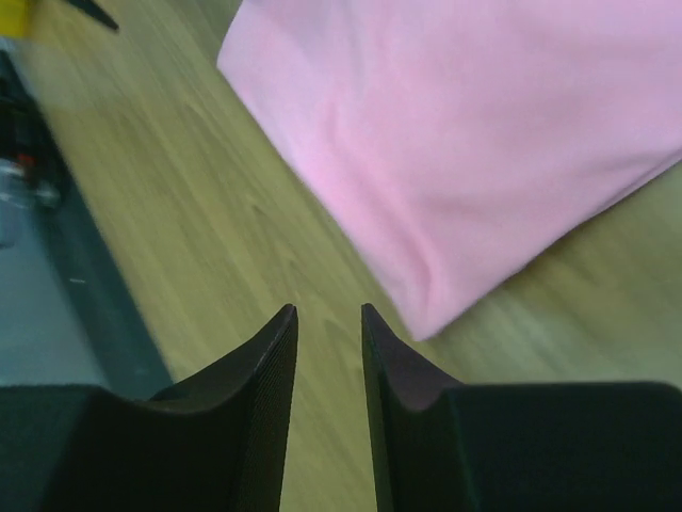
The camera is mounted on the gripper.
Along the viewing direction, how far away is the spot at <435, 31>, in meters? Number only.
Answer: 0.188
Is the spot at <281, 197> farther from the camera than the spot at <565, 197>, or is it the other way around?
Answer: spot at <281, 197>
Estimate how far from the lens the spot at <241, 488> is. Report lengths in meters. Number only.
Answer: 0.069
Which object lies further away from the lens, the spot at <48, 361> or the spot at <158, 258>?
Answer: spot at <48, 361>
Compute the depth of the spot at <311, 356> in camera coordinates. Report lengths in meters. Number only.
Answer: 0.268
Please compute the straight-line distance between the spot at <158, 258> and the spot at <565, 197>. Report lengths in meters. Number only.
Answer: 0.308
